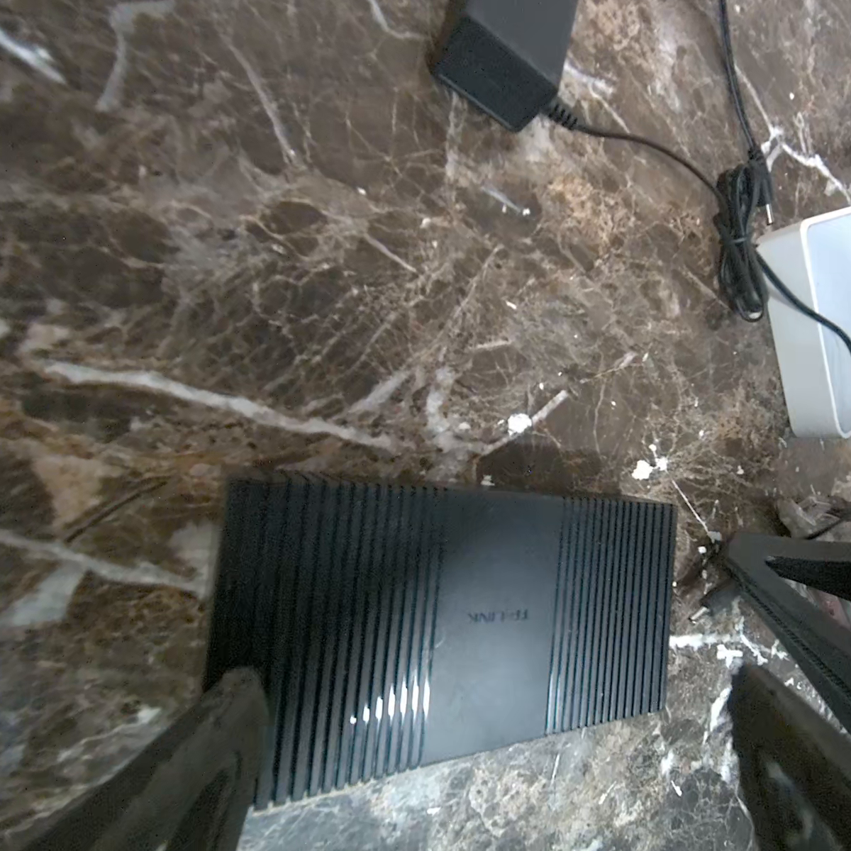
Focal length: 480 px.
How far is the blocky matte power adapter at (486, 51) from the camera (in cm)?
14.2
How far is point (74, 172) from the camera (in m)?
0.11
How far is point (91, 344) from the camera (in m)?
0.11
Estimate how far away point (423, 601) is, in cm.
11.9
